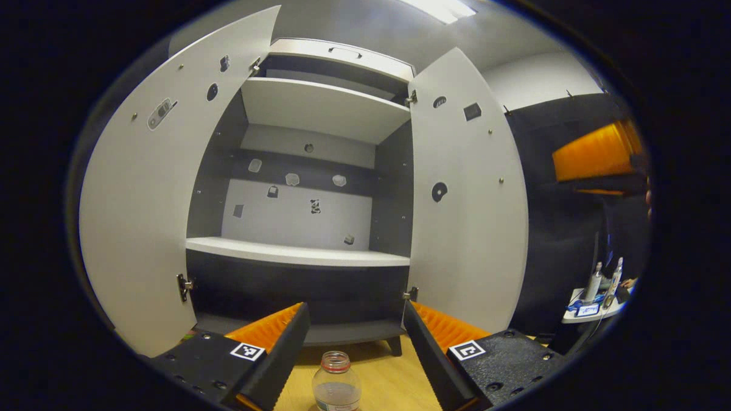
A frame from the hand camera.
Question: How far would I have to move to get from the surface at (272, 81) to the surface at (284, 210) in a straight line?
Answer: 446 millimeters

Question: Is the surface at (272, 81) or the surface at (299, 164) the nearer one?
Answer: The surface at (272, 81)

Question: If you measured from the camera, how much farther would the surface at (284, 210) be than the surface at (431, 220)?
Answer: 208 millimeters

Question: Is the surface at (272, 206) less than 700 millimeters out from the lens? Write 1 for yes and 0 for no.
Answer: 1

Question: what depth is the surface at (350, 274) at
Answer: 608 millimeters

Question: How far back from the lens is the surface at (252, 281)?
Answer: 488 millimeters

